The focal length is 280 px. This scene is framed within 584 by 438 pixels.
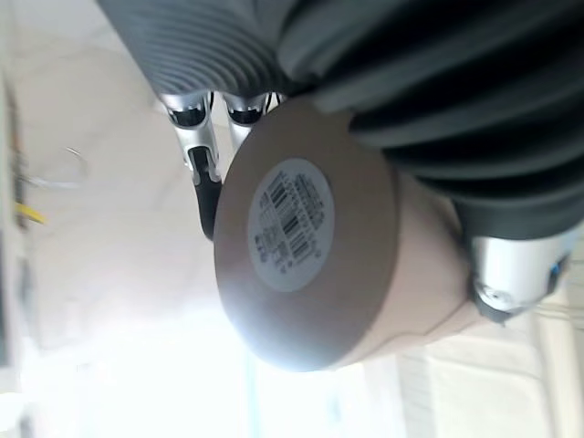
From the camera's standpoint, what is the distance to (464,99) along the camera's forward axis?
1.93 inches

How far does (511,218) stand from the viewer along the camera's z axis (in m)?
0.063

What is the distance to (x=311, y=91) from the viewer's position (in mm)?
72

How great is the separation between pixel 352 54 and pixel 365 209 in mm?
33

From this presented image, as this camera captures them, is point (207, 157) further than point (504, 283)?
Yes

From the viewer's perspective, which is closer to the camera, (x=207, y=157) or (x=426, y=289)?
(x=426, y=289)

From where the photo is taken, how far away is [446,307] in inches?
3.17

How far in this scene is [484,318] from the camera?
0.093m

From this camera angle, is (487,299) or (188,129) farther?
(188,129)

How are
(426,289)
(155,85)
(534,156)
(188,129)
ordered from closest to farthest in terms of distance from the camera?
(534,156)
(426,289)
(155,85)
(188,129)

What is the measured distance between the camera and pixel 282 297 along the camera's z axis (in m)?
0.087

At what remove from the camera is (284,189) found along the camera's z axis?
88 millimetres

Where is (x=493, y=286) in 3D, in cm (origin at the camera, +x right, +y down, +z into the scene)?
(5.4, 1.4, 7.7)

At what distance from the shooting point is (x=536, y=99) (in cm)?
4.5

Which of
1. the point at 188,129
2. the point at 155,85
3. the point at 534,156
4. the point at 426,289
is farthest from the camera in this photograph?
the point at 188,129

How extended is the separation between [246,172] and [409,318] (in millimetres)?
71

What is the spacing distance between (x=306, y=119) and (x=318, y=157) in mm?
13

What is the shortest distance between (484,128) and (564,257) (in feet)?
0.163

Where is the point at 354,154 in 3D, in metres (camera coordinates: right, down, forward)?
(0.015, -0.020, 0.071)

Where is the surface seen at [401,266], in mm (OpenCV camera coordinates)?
(25, 8, 66)

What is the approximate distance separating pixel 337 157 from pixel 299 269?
34mm

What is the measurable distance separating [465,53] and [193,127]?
0.348 feet

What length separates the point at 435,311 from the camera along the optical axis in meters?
0.079
